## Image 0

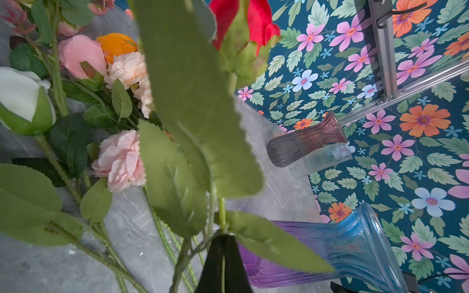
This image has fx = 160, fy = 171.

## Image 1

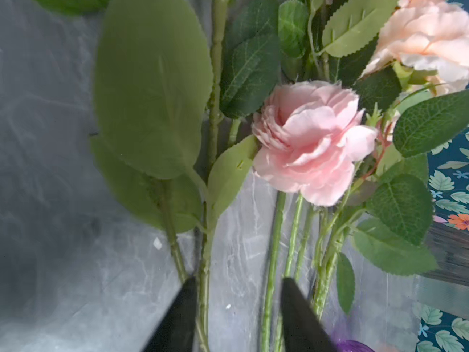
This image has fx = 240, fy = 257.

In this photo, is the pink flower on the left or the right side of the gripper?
Right.
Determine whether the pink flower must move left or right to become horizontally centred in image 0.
Right.
